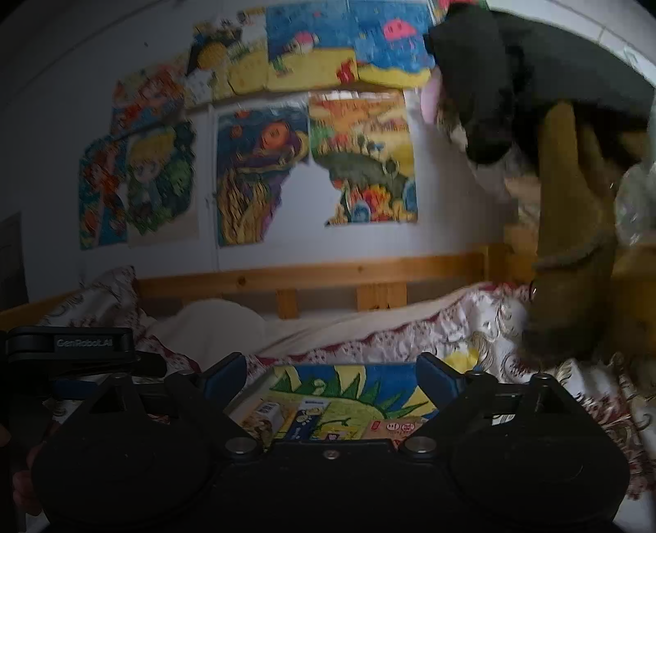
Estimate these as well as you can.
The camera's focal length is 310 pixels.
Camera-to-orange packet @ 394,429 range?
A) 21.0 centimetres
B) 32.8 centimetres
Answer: B
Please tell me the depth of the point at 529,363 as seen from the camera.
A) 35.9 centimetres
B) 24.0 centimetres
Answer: A
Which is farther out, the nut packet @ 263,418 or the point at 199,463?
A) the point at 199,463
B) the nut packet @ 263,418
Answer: B
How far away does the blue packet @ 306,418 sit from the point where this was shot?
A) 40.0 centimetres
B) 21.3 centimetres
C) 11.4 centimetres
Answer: A
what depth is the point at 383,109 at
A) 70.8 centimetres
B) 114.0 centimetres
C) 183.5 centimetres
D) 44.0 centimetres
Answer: A
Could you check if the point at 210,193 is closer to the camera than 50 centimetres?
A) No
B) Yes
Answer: A
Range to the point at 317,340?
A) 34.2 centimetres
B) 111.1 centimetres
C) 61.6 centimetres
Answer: C
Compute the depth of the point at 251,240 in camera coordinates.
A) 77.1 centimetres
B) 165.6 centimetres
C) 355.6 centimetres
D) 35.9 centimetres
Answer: A
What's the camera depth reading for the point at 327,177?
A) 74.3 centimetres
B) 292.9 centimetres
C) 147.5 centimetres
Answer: A
